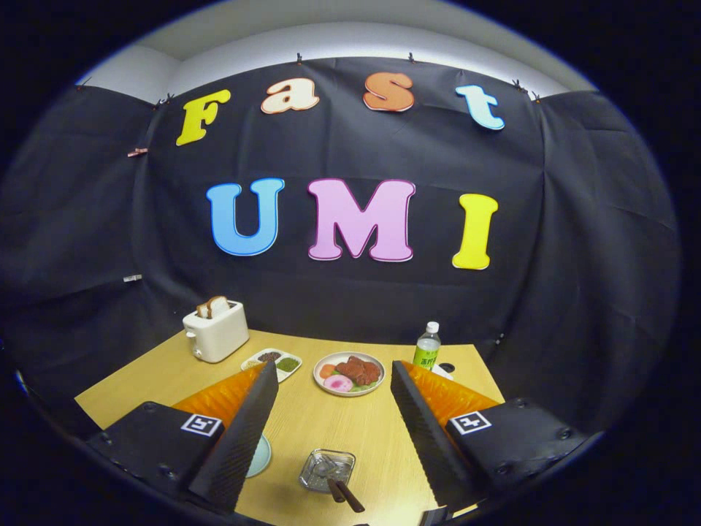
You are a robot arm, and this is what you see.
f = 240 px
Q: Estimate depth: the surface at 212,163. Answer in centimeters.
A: 78.7 centimeters.
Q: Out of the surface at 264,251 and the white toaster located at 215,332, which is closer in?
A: The white toaster located at 215,332.
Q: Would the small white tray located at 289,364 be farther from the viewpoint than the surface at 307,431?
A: Yes.
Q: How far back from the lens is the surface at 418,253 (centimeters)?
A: 78.2 centimeters.
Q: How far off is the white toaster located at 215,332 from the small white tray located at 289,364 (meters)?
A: 0.262 meters.
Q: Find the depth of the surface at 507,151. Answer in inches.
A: 25.4 inches.
